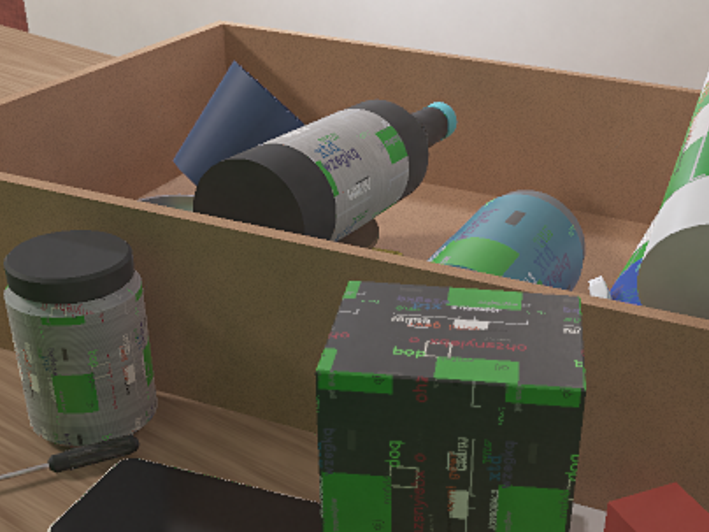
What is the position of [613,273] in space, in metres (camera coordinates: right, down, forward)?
(0.199, 0.005, 0.794)

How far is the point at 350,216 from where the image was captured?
2.204 ft

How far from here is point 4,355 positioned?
2.286 ft

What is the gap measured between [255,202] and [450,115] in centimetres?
29.1

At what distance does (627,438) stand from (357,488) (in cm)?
20.4

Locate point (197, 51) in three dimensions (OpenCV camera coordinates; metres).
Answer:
(-0.137, -0.188, 0.968)

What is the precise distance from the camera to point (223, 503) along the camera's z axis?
21.33 inches

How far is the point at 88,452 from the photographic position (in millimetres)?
582

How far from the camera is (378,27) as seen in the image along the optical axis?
1231mm

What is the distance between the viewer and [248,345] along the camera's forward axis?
0.606 metres

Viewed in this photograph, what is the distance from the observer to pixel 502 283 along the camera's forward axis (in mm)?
517

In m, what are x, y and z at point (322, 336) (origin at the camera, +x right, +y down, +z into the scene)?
(-0.018, 0.039, 0.579)

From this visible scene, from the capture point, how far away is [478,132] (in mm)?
919

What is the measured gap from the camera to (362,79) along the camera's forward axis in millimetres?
952
